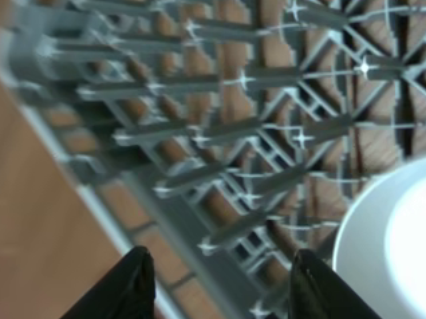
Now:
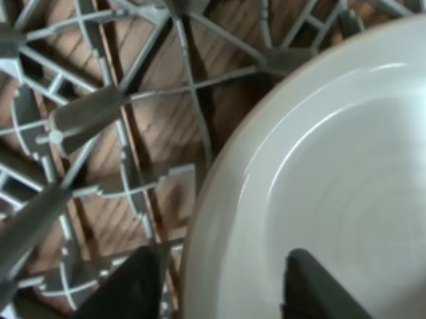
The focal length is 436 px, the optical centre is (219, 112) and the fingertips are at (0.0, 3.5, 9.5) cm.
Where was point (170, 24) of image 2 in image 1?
[391, 82]
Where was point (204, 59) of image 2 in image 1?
[416, 106]
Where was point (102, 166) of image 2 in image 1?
[331, 161]
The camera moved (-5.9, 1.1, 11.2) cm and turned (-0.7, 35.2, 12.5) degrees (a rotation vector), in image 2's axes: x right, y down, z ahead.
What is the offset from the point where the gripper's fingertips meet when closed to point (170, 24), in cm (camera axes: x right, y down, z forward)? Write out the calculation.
Match in image 1: (391, 82)
Lens distortion: small
Corrected for the turn = (391, 82) rotated by (0.7, -35.2, -12.5) degrees = (104, 72)
Disparity in x = 104 - 170 = -66 px
Pixels from centre = 104 - 219 = -115 px
Depth = (focal length · move right - pixels from centre · move ahead) / disparity = (436 · (-5.9) - (-115) · 11.2) / (-66) = (-2572.4 - (-1288)) / (-66) = -1284.4 / (-66) = 19.5 cm
Right of the camera = (x - centre x) · depth / focal length = (170 - 219) · 19.5 / 436 = -2.2 cm
Down from the camera = (y - centre y) · depth / focal length = (24 - 112) · 19.5 / 436 = -3.9 cm
Offset = (right, down, depth) - fingertips = (-2.2, -3.9, 19.5) - (0.0, 3.5, 9.5) = (-2.2, -7.4, 10.0) cm
Between the fingers? no
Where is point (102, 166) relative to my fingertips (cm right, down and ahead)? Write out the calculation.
Match in image 1: (331, 161)
Lens distortion: small
Corrected for the turn = (331, 161) rotated by (0.7, -35.2, -12.5) degrees = (64, 161)
Disparity in x = 64 - 102 = -38 px
Pixels from centre = 64 - 219 = -155 px
Depth = (focal length · move right - pixels from centre · move ahead) / disparity = (436 · (-5.9) - (-155) · 11.2) / (-38) = (-2572.4 - (-1736)) / (-38) = -836.4 / (-38) = 22.0 cm
Right of the camera = (x - centre x) · depth / focal length = (102 - 219) · 22.0 / 436 = -5.9 cm
Down from the camera = (y - centre y) · depth / focal length = (166 - 112) · 22.0 / 436 = 2.7 cm
Offset = (right, down, depth) - fingertips = (-5.9, 2.7, 22.0) - (0.0, 3.5, 9.5) = (-5.9, -0.8, 12.5) cm
Between the fingers? no
